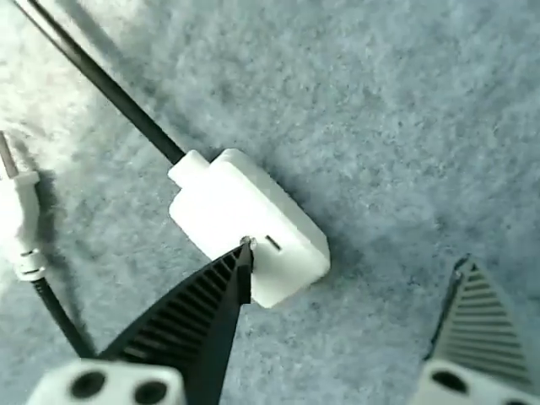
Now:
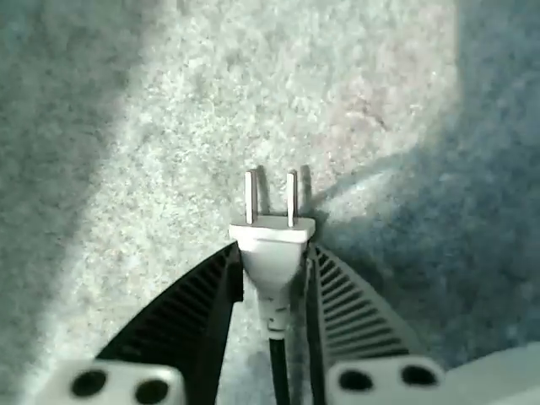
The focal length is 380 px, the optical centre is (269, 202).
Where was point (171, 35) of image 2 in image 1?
out of view
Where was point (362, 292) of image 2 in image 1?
on the gripper
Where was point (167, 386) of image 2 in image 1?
on the gripper
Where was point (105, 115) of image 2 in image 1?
out of view
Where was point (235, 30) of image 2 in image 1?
out of view
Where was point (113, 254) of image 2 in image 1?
out of view
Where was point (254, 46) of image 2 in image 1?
out of view
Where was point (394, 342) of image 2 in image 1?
on the gripper
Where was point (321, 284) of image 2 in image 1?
on the gripper
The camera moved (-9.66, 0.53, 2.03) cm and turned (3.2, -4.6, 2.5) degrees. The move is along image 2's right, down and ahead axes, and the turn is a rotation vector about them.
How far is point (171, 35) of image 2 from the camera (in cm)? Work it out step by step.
Same point in image 1: out of view, so can't triangulate
Depth ≈ 10.0 cm
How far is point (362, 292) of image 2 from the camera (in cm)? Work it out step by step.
Same point in image 1: it moves with the camera, so can't triangulate
Depth ≈ 9.9 cm
